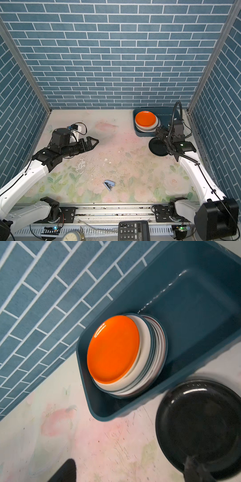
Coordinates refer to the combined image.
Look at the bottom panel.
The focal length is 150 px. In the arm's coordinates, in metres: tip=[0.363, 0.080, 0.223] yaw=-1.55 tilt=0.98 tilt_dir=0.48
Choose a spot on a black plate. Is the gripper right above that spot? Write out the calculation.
Black plate: pixel (206, 424)
Going straight down, the gripper lands at: (193, 449)
Gap right in the image ≈ 0.027 m
Gap up in the image ≈ 0.036 m
Image right, in the arm's axes = (cos(yaw), sin(yaw)) = (cos(-1.55), sin(-1.55)) = (0.021, -1.000)
Image up, in the arm's axes = (-sin(yaw), cos(yaw)) = (1.000, 0.021)
Move = gap right * image right + gap up * image up = 0.027 * (0.021, -1.000) + 0.036 * (1.000, 0.021) = (0.037, -0.026) m
Goal = tip + move = (0.363, 0.080) + (0.037, -0.026) = (0.400, 0.054) m
Length of the move = sqrt(0.037^2 + (-0.026)^2) = 0.045 m
Lined up (within 0.02 m)? 0.045 >= 0.02, so no
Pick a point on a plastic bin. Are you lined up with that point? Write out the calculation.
Plastic bin: pixel (211, 305)
Going straight down, the gripper lands at: (193, 449)
Gap right in the image ≈ 0.075 m
Gap up in the image ≈ 0.255 m
Image right, in the arm's axes = (cos(yaw), sin(yaw)) = (cos(-1.55), sin(-1.55)) = (0.021, -1.000)
Image up, in the arm's axes = (-sin(yaw), cos(yaw)) = (1.000, 0.021)
Move = gap right * image right + gap up * image up = 0.075 * (0.021, -1.000) + 0.255 * (1.000, 0.021) = (0.257, -0.070) m
Goal = tip + move = (0.363, 0.080) + (0.257, -0.070) = (0.620, 0.010) m
Length of the move = sqrt(0.257^2 + (-0.070)^2) = 0.266 m
Lined up (within 0.02 m)? 0.266 >= 0.02, so no
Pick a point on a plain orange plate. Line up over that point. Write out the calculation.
Plain orange plate: pixel (112, 348)
Going straight down, the gripper lands at: (193, 449)
Gap right in the image ≈ -0.134 m
Gap up in the image ≈ 0.202 m
Image right, in the arm's axes = (cos(yaw), sin(yaw)) = (cos(-1.55), sin(-1.55)) = (0.021, -1.000)
Image up, in the arm's axes = (-sin(yaw), cos(yaw)) = (1.000, 0.021)
Move = gap right * image right + gap up * image up = -0.134 * (0.021, -1.000) + 0.202 * (1.000, 0.021) = (0.199, 0.138) m
Goal = tip + move = (0.363, 0.080) + (0.199, 0.138) = (0.562, 0.218) m
Length of the move = sqrt(0.199^2 + 0.138^2) = 0.242 m
Already lined up (within 0.02 m)? 0.242 >= 0.02, so no
